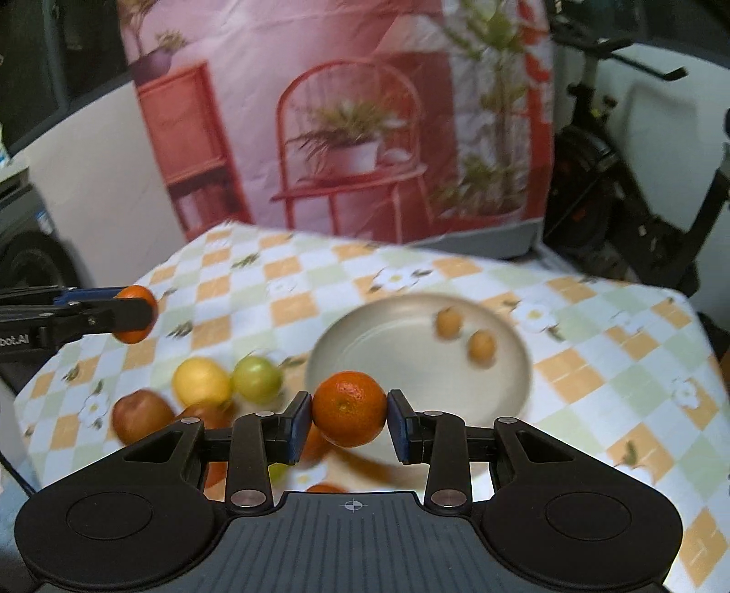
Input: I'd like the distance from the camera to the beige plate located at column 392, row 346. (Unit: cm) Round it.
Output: 33 centimetres
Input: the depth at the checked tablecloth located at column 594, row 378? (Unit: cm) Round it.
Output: 26 centimetres
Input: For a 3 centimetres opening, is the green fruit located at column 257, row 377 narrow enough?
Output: No
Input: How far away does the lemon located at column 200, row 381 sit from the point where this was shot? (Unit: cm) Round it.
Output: 27 centimetres
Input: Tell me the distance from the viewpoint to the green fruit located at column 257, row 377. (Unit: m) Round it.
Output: 0.28 metres
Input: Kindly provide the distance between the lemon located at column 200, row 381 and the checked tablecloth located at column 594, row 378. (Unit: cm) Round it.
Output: 36 centimetres
